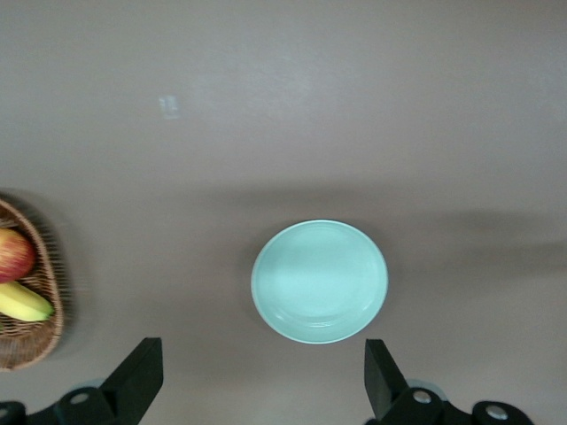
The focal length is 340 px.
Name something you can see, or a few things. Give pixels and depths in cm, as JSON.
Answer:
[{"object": "red apple", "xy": [13, 254], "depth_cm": 44.7}]

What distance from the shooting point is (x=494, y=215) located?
51.1 centimetres

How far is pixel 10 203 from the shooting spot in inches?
19.27

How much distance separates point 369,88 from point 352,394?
493 millimetres

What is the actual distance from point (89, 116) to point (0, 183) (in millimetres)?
166

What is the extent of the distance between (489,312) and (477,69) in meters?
0.372

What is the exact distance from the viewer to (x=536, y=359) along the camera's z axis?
57.4 centimetres

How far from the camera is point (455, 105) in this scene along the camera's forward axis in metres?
0.471

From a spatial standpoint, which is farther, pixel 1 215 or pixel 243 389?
pixel 243 389

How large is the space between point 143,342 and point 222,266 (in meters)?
0.379

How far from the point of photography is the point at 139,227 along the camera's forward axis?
503 millimetres

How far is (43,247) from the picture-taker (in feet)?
1.554

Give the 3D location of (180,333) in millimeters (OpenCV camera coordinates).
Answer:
(-170, 187, 547)

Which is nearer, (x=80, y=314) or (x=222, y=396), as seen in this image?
(x=80, y=314)

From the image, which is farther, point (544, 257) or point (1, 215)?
point (544, 257)

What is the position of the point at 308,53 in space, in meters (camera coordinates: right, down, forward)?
(0.030, -0.215, 0.451)

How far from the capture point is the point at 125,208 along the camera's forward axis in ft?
1.626

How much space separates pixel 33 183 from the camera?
0.483 meters
